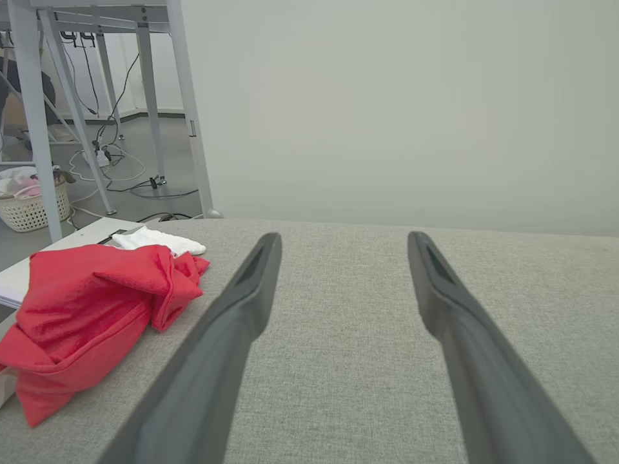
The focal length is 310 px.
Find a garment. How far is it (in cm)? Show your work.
Pixel: (87, 309)
Opposite edges: (5, 367), (157, 245)
Apparent size = sqrt((157 - 5)^2 + (367 - 245)^2) = 195 px
Physical size: about 15.0 cm
Depth = focal length * physical size / apparent size = 310 * 15.0 / 195 = 23.8 cm
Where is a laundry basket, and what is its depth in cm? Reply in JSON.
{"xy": [25, 205], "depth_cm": 107.7}
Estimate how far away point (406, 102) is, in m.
0.60
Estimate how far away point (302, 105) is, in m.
0.62
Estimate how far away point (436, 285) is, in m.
0.08
